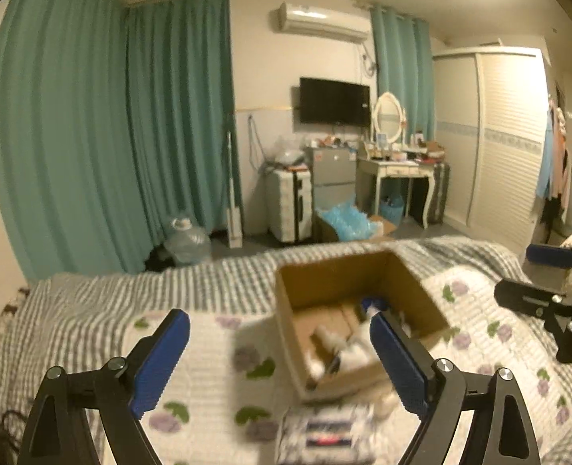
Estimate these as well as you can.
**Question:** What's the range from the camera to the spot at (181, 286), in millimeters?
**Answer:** I'd estimate 490 millimeters.

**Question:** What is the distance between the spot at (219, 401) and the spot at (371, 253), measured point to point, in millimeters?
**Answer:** Approximately 336 millimeters.

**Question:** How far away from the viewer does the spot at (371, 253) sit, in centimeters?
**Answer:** 39.9 centimeters, roughly.

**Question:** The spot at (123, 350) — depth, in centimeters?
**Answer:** Roughly 30.0 centimeters from the viewpoint.

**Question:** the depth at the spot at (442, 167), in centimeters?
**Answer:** Around 209.0 centimeters.

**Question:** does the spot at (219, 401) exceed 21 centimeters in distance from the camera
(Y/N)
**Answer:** Y

